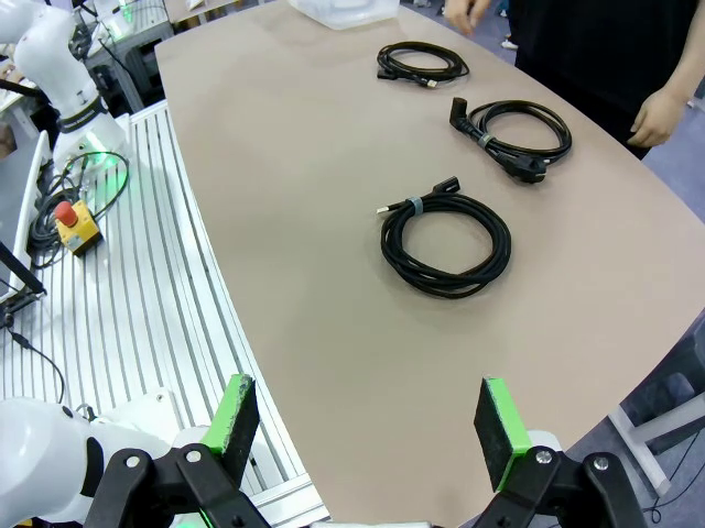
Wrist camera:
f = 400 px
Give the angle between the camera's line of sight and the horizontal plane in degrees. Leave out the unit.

55

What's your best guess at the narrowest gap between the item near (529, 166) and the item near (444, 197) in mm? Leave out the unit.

62

